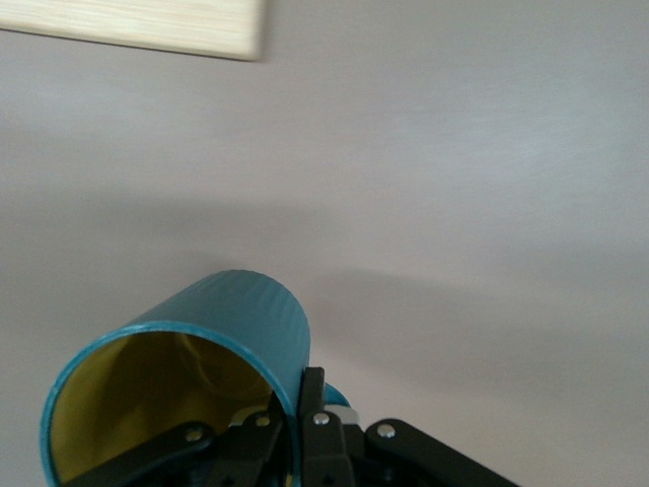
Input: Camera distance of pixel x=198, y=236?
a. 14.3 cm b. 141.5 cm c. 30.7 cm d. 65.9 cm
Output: c
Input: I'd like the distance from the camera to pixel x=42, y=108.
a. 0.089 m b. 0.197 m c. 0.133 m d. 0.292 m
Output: d
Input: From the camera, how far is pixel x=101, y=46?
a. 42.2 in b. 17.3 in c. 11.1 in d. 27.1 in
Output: c
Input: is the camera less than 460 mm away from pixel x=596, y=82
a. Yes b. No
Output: a
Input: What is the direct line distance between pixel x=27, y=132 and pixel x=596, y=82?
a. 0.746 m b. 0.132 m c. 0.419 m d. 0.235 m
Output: c
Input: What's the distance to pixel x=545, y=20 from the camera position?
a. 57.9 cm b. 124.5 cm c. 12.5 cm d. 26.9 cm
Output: d
